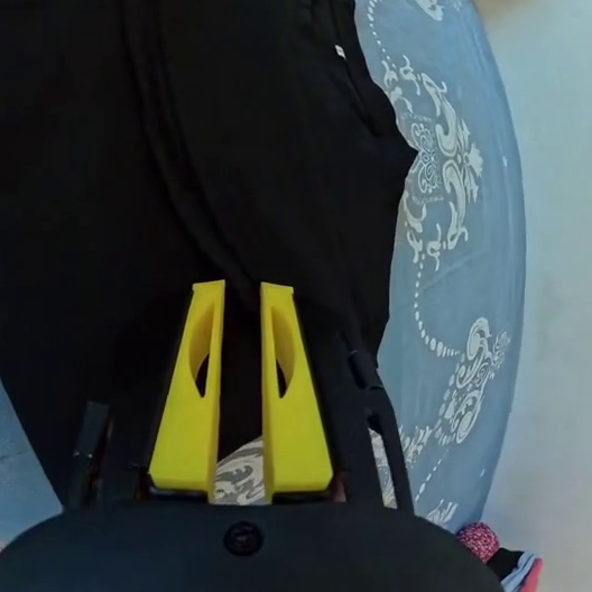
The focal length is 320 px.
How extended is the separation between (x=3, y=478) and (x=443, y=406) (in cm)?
68.2

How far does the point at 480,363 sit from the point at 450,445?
0.657 feet

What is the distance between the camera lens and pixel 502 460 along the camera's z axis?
100.9cm

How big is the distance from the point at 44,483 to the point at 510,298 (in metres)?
1.003

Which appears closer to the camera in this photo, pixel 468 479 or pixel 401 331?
pixel 401 331

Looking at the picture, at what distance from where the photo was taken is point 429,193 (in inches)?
18.82

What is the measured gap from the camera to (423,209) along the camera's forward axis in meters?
0.467

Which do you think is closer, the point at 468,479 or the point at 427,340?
the point at 427,340

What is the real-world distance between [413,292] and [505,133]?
62.5 centimetres

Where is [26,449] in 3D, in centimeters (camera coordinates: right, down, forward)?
(-20.8, 12.4, 17.0)

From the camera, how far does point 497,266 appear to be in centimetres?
67.7

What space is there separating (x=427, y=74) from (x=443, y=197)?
23.1 centimetres

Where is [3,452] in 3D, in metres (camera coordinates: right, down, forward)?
(-0.222, 0.126, 0.157)

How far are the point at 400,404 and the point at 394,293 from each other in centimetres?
18.0

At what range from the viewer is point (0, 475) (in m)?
0.155

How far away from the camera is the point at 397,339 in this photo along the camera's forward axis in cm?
45.0

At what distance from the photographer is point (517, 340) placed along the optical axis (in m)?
0.863

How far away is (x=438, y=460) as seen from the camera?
621 millimetres

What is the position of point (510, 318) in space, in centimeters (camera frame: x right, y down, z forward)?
(60.9, 6.3, 78.5)

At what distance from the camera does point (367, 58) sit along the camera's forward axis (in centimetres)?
37.3

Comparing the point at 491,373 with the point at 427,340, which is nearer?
the point at 427,340
